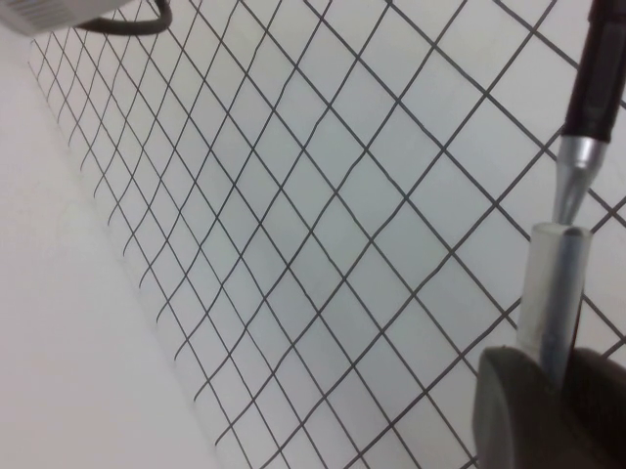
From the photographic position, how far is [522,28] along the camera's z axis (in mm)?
367

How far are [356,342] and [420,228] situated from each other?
0.116 metres

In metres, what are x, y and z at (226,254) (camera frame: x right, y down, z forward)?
(-0.085, 0.013, 0.611)

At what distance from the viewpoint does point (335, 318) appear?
19.73 inches

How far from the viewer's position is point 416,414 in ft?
1.465

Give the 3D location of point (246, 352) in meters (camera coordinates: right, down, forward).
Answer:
(-0.062, 0.111, 0.596)

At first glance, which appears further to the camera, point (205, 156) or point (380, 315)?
point (205, 156)

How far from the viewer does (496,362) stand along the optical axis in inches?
4.09

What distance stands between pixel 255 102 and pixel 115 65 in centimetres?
30.0

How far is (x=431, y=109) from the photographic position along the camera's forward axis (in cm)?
41.8

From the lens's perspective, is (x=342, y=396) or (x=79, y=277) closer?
(x=342, y=396)

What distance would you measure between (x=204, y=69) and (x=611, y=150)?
42.1 cm

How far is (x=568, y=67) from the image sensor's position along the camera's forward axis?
13.69 inches

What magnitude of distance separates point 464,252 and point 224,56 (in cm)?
33.1

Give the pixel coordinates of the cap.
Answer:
(550, 294)

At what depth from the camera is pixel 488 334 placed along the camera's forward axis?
1.302 ft

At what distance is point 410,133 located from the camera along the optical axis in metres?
0.433
